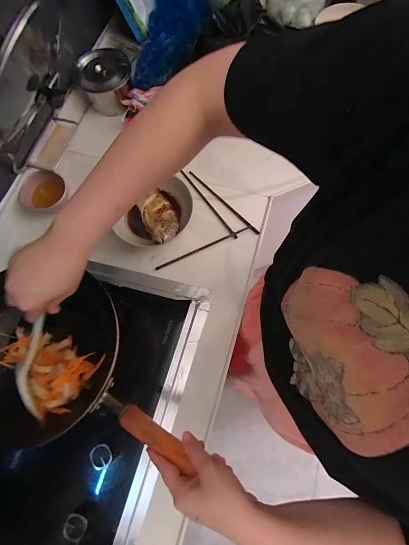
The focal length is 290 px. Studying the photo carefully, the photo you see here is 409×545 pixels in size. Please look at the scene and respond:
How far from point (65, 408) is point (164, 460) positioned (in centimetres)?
23.3

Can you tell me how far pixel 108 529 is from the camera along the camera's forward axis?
0.572 m

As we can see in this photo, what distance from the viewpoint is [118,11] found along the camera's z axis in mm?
791

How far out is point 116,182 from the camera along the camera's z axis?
32.4 centimetres

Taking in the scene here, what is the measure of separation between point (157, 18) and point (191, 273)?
0.721 m

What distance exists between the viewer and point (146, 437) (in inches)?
16.17

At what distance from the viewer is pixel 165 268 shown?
682mm

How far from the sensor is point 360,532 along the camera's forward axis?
0.316 meters

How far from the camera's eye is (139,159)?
0.316 meters

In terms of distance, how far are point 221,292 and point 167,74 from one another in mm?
630

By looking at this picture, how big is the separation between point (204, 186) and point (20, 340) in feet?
1.713

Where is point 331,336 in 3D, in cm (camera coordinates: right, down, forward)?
(11.8, 5.9, 27.0)

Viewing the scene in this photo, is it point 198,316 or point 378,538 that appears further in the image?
point 198,316

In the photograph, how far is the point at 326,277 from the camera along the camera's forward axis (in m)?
0.272

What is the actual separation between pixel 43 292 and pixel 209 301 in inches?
14.59

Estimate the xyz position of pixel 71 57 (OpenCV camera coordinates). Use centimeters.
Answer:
(-34.2, -55.3, 73.9)

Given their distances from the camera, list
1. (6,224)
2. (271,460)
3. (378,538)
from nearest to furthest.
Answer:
(378,538)
(6,224)
(271,460)

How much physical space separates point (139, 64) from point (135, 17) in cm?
13.6

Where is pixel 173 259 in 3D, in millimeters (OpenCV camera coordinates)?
(-73, -31, 691)

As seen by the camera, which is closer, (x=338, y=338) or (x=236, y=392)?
(x=338, y=338)

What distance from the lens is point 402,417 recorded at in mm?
225

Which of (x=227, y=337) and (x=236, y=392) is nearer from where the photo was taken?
(x=227, y=337)

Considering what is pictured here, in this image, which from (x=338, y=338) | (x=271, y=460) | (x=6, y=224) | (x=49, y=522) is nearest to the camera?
(x=338, y=338)
